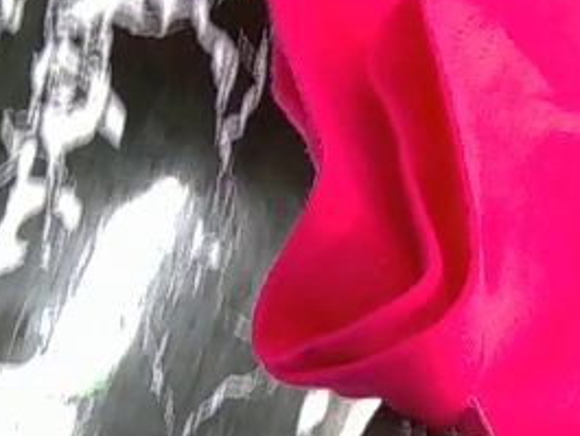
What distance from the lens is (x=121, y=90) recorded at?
23.4cm

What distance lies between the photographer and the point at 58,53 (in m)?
0.23

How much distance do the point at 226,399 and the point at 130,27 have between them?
111mm

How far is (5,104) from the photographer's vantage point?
0.23m

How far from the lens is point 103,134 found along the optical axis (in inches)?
9.27

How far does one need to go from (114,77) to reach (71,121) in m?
0.02

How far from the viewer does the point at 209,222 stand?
0.817ft

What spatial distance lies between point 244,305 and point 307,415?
4.5 cm

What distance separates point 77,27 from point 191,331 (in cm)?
8.8

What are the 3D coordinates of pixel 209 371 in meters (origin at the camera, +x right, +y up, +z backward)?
(-0.024, -0.046, -0.261)

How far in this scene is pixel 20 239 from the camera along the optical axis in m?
0.24

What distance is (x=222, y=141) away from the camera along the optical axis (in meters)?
0.24

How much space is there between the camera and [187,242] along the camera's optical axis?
0.25 m

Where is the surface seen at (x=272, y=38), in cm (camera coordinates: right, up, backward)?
(-0.4, 4.8, -23.9)

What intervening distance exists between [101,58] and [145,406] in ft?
0.33

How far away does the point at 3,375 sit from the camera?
0.800 ft

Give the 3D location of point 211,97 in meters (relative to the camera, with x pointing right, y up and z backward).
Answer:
(-0.020, 0.032, -0.240)
